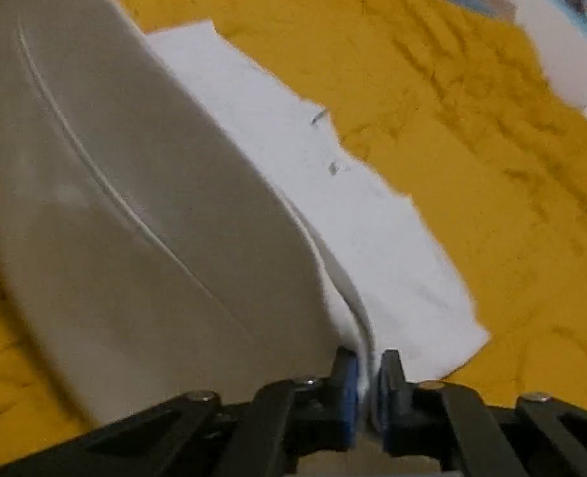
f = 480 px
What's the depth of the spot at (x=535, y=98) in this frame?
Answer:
The estimated depth of the spot at (x=535, y=98) from the camera is 1.316 m.
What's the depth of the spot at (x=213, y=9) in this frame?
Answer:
The estimated depth of the spot at (x=213, y=9) from the camera is 0.672 m.
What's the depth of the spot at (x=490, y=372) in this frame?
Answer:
The estimated depth of the spot at (x=490, y=372) from the camera is 0.469 m.
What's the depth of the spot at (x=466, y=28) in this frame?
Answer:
The estimated depth of the spot at (x=466, y=28) from the camera is 1.383 m.
